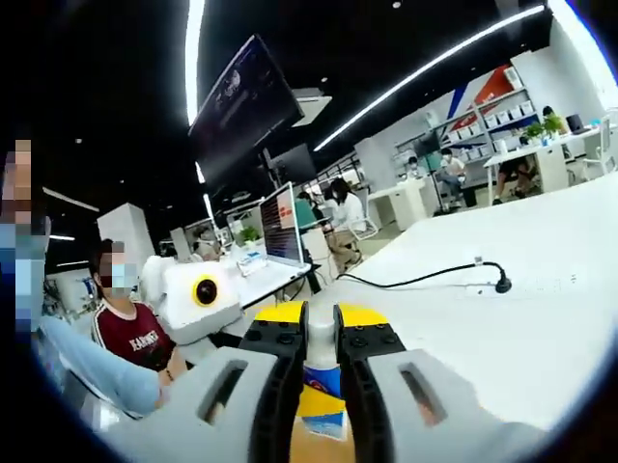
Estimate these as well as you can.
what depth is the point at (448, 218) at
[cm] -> About 83.0 cm
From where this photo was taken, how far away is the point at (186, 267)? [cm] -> About 13.7 cm
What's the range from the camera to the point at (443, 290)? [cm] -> About 37.4 cm
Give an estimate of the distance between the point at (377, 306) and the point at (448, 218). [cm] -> About 64.5 cm
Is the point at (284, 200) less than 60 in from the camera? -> Yes
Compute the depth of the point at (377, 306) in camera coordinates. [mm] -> About 445 mm
